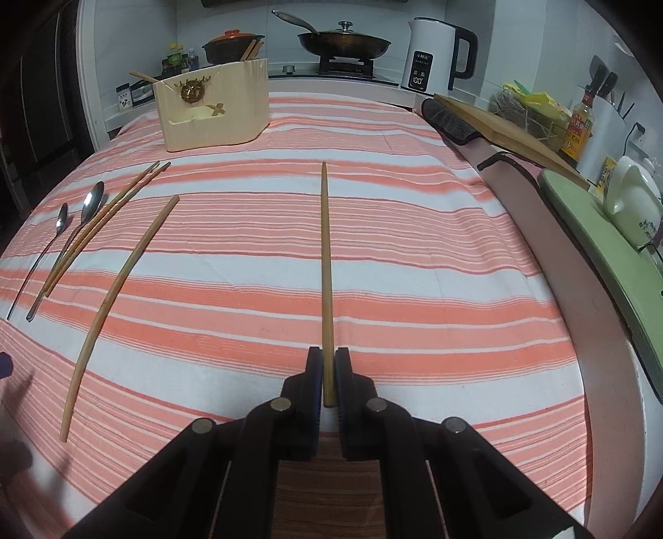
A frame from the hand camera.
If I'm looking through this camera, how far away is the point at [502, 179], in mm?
That's 209 millimetres.

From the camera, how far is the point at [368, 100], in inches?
Its depth is about 19.8 inches.

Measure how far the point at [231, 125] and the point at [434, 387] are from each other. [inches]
Looks like 14.5 inches.

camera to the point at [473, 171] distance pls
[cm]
It's about 27.0 centimetres away.

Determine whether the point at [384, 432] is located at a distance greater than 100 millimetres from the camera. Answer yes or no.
No

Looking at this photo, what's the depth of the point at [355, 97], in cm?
Roughly 51.1 centimetres from the viewpoint.

